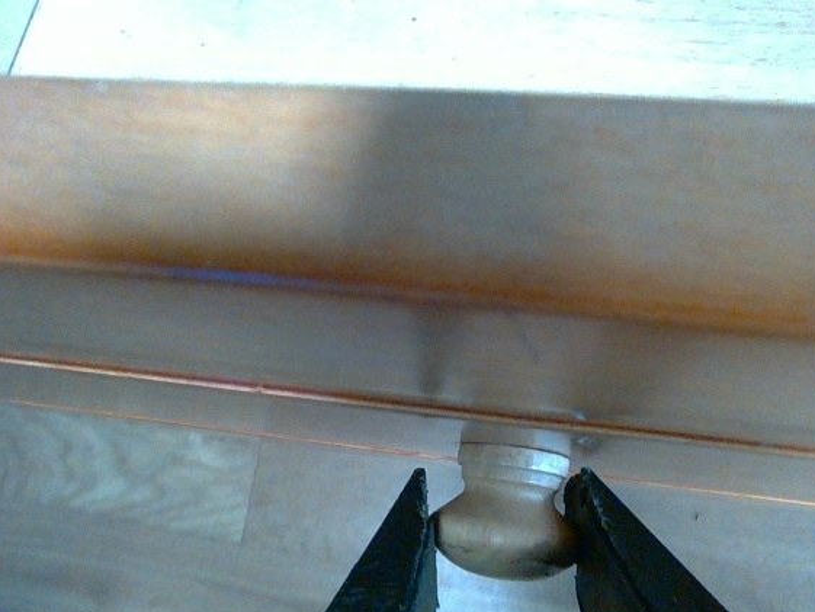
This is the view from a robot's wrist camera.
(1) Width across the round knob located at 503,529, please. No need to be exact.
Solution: roughly 2 centimetres
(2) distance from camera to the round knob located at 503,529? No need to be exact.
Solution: roughly 9 centimetres
